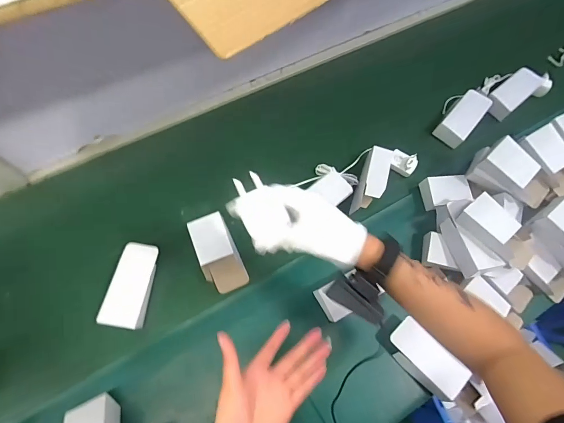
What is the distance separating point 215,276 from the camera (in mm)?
669

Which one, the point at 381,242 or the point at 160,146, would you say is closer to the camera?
the point at 381,242

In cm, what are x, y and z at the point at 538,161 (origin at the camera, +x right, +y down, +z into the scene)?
(49.9, -9.7, 63.1)

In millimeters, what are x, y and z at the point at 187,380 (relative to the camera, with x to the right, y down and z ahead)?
(-170, 307, 627)

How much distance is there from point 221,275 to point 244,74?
0.462m

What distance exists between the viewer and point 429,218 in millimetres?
740

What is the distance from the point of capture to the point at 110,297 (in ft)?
2.030

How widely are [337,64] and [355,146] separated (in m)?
0.253

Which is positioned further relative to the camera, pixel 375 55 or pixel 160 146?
pixel 375 55

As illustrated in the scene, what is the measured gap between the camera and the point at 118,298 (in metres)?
0.619

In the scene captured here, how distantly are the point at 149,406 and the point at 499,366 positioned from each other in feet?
1.831

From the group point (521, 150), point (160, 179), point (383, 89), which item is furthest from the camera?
point (383, 89)

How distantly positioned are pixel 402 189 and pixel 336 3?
493mm

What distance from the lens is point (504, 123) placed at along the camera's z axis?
789mm

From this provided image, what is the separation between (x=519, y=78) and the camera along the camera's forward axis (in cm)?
81.4

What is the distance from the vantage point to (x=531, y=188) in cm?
63.6

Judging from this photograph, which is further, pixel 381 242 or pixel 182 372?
pixel 182 372

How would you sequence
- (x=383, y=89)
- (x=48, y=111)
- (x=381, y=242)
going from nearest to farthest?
(x=381, y=242), (x=48, y=111), (x=383, y=89)

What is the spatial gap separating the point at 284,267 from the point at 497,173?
44.8 cm

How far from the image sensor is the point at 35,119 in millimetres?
687

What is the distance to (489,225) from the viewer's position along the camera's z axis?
1.897 ft

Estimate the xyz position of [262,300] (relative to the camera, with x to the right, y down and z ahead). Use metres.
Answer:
(-0.036, 0.173, 0.666)

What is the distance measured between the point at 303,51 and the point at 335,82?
0.229 metres
